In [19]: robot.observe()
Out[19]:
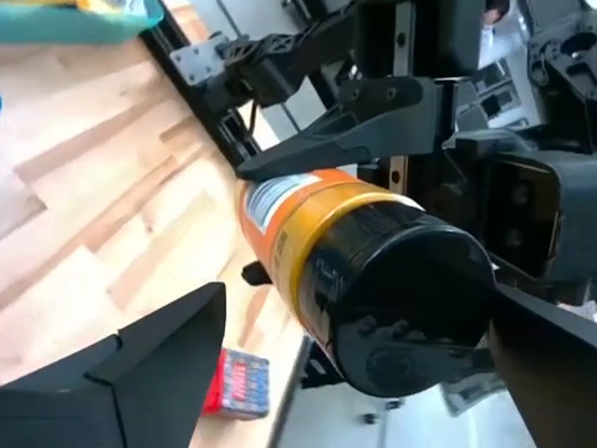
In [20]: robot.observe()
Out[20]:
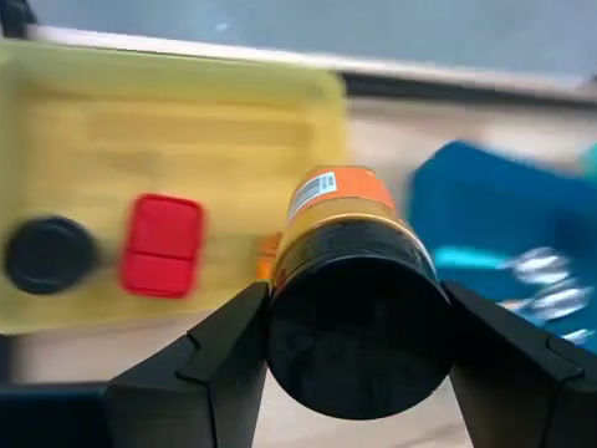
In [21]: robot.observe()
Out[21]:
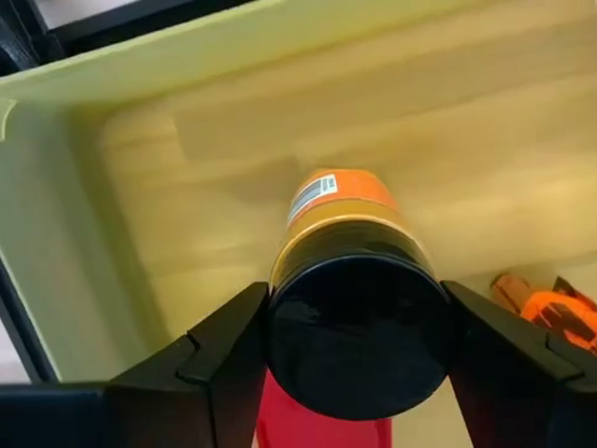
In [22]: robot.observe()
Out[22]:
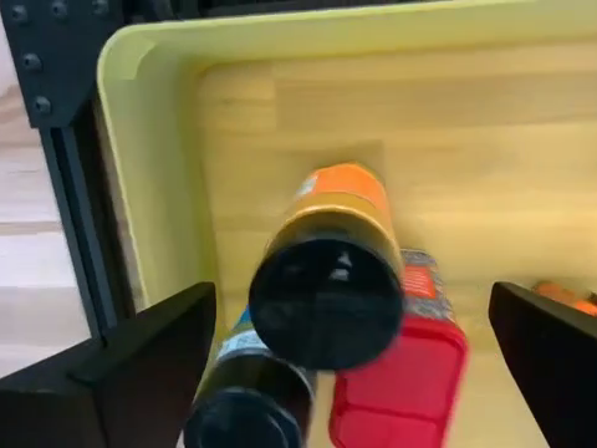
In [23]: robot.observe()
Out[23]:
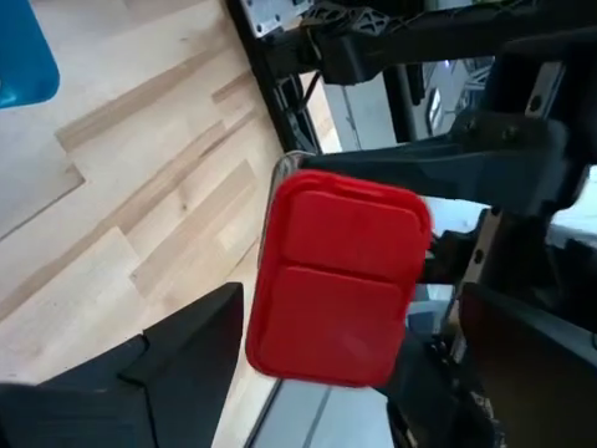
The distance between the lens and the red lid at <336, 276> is 11.2 centimeters.
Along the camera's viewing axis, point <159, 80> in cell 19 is 56.5 centimeters out.
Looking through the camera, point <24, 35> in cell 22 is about 18.7 centimeters away.
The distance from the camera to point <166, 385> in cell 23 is 6.4 centimeters.
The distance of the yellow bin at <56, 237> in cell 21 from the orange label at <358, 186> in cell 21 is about 13.0 centimeters.
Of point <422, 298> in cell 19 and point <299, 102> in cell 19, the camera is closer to point <422, 298> in cell 19.
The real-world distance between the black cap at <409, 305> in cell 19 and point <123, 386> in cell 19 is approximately 5.6 centimeters.
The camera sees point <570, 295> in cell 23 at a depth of 13.7 centimeters.
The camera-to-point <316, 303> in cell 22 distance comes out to 11.1 centimeters.
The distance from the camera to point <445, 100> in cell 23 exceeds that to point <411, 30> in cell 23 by 83.7 centimeters.
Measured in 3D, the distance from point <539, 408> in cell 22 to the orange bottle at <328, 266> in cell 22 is 5.8 centimeters.
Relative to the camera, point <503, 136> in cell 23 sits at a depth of 13.6 centimeters.
